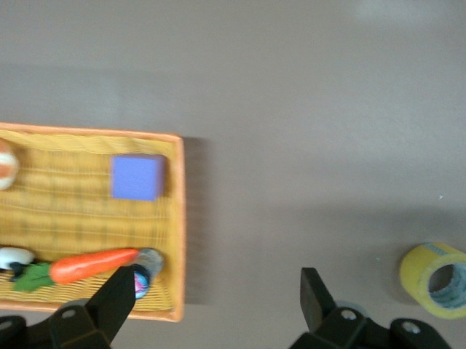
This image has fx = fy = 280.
### How far apart sideways are the gripper tips and the carrot, and in what direction?
[a] left by 9.7 inches
[b] right by 9.7 inches
[a] left by 9.7 inches

### Suppose you drive the end effector forward by 21 inches. Would you still come up short of the carrot?
[a] No
[b] Yes
[a] No

